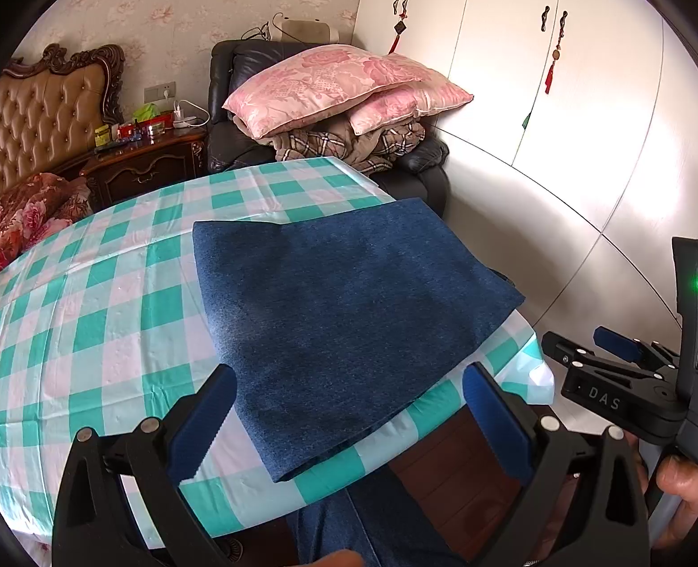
[request] Is the point at 232,443 nearer the camera than the plaid blanket at pixel 342,143, or is it the reverse?
[reply] the point at 232,443
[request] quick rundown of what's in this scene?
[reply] Bedroom view with a folded piece of dark blue denim lying on a teal and white checked cover. Behind it are a dark armchair piled with bedding, a wooden nightstand and a tufted headboard, with pale curved cabinet doors on the right. Black gripper parts with blue pads show in the foreground.
[request] Which is closest to the camera between the pants at pixel 347,318 and the armchair at pixel 236,143?
[reply] the pants
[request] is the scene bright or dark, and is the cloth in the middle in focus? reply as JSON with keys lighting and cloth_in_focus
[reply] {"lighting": "bright", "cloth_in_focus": true}
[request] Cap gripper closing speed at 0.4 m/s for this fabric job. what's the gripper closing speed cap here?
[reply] 0.4 m/s
[request] camera to the point at 145,231 distance pls
A rough figure will do. Write numbers in words.
[reply] three hundred forty-eight millimetres
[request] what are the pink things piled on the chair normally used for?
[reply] They're pillows, normally used to support the head while sleeping.
